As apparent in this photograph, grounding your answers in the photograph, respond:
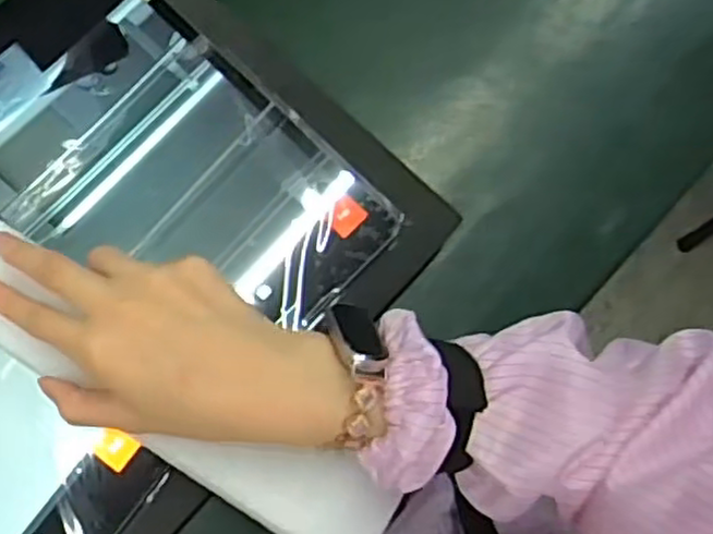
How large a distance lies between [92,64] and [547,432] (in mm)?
320

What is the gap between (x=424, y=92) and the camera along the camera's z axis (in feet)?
1.71

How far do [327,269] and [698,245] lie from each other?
1693 mm

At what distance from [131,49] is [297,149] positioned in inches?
4.59

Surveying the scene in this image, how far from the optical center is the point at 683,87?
23.02 inches

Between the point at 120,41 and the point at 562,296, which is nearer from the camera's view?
the point at 120,41

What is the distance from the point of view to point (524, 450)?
0.35 m

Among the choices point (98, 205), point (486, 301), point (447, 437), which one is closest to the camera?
point (447, 437)

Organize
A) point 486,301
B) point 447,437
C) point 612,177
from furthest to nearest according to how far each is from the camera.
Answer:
1. point 612,177
2. point 486,301
3. point 447,437

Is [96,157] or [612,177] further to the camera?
[612,177]

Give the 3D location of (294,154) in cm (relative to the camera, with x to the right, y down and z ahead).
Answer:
(-3.9, -6.4, 45.4)

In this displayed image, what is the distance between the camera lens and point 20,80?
436 millimetres

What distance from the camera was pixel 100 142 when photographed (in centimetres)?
43.6

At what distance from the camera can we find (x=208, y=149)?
447 millimetres

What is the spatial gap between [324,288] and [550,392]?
150mm

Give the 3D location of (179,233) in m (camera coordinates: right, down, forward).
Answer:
(-0.103, -0.019, 0.433)

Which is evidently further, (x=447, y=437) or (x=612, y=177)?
(x=612, y=177)

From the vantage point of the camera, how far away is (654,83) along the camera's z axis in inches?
22.87

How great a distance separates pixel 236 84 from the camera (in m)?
0.46

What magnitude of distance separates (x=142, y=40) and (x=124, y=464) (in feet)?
0.82

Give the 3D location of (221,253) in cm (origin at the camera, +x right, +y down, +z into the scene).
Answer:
(-7.9, -0.8, 43.8)

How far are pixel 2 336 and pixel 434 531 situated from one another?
415 mm

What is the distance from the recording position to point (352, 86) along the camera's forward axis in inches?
20.48
